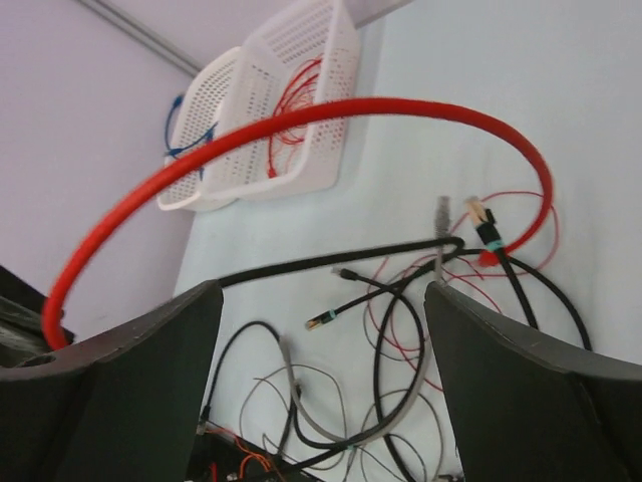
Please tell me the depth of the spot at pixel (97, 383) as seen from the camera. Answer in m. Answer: 0.069 metres
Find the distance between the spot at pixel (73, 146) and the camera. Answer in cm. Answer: 75.9 centimetres
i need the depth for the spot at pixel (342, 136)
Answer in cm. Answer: 60.4 centimetres
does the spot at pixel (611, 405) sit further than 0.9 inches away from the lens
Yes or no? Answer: Yes
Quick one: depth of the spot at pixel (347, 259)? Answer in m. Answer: 0.534 metres
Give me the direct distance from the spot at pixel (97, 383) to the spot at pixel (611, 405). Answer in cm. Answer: 8.1 centimetres
